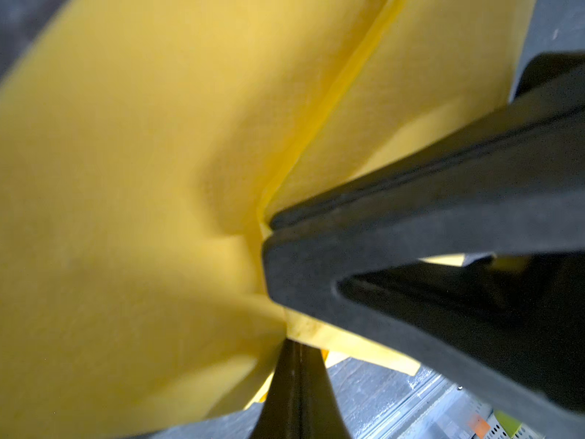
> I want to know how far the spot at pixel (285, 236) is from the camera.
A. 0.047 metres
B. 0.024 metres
A. 0.047 metres
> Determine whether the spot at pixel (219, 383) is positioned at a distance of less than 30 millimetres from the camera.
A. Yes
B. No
B. No
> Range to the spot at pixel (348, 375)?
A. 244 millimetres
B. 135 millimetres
B. 135 millimetres
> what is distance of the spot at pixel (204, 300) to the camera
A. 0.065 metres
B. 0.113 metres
A. 0.065 metres
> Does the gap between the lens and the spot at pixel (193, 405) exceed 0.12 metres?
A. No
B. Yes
A. No
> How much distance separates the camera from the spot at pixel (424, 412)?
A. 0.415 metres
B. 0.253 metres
B. 0.253 metres
